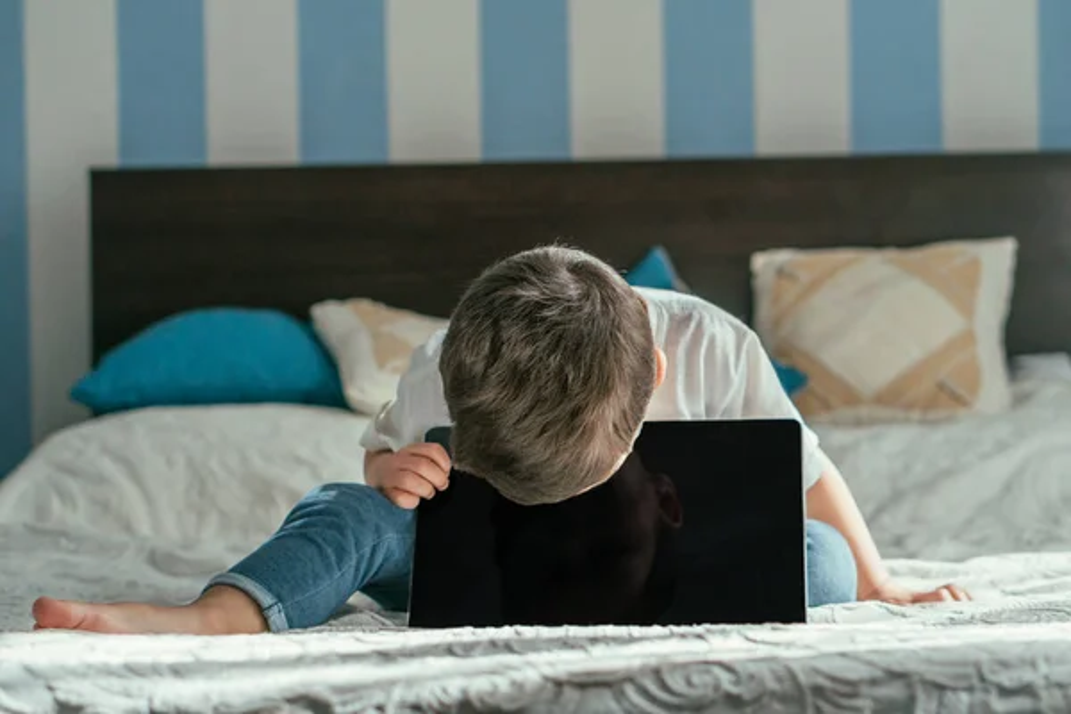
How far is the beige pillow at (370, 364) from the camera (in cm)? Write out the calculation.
Edge pixels: (311, 321), (447, 322)
Physical size ≈ 24.1 cm
Size in the image = sqrt((447 - 311)^2 + (322 - 321)^2) = 136 px
Focal length ≈ 1590 px
Depth = focal length * physical size / size in the image = 1590 * 24.1 / 136 = 281.8 cm
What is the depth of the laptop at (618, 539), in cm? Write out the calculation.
Edge pixels: (415, 527), (803, 522)
Physical size ≈ 34.2 cm
Size in the image = sqrt((803 - 415)^2 + (527 - 522)^2) = 388 px
Depth = focal length * physical size / size in the image = 1590 * 34.2 / 388 = 140.1 cm
